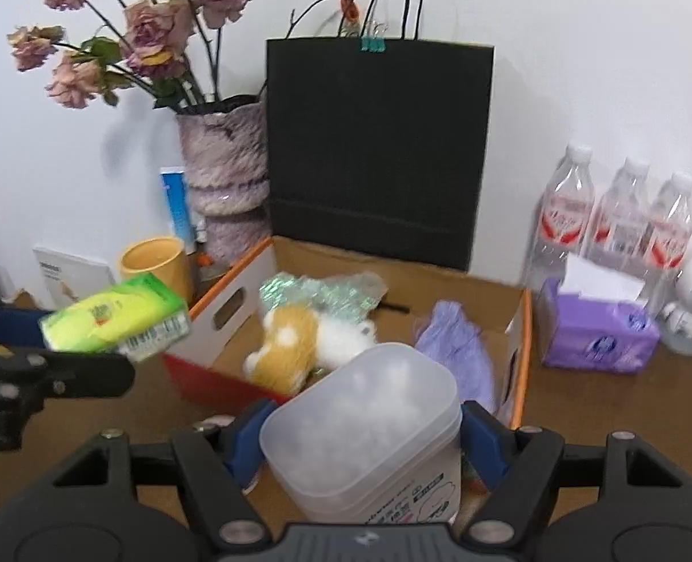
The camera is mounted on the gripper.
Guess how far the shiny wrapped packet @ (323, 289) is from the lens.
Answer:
Roughly 0.485 m from the viewpoint.
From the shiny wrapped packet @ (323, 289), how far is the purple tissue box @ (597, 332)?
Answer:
About 0.315 m.
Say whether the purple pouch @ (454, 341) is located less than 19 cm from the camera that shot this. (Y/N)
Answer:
N
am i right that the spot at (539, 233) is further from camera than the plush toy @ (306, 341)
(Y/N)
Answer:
Y
